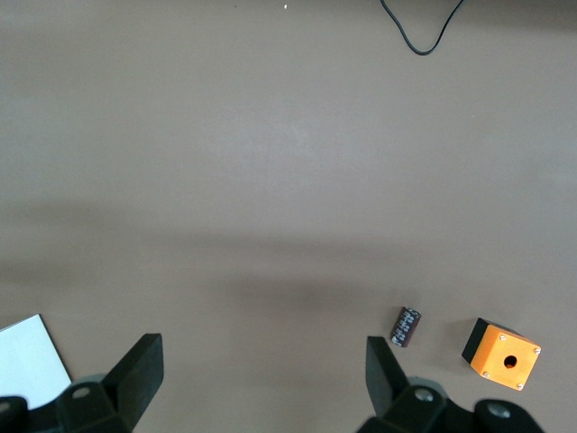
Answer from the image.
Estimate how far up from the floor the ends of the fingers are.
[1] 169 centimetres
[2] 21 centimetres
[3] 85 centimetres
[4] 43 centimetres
[4]
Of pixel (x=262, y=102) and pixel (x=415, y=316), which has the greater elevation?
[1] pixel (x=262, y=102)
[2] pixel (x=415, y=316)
[2]
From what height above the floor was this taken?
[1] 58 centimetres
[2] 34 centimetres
[1]
